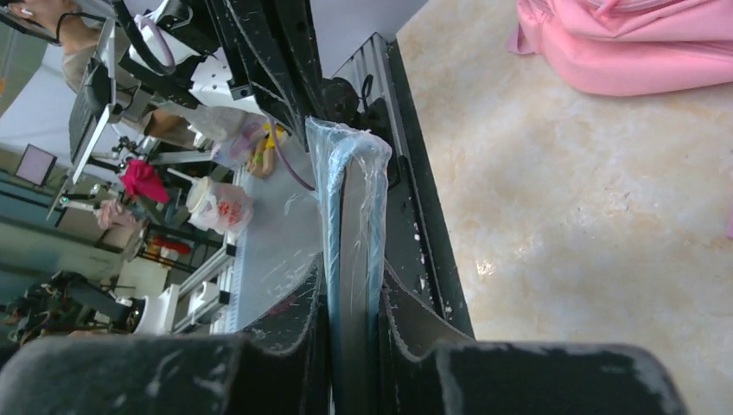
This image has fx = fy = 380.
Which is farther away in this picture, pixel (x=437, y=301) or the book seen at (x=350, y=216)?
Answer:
pixel (x=437, y=301)
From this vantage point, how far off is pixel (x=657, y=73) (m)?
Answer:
0.303
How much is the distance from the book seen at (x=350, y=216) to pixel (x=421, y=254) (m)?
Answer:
0.382
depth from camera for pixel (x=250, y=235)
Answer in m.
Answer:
0.865
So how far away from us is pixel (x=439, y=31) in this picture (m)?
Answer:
0.614
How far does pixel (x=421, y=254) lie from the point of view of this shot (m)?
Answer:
0.463
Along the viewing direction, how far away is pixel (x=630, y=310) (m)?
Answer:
0.287
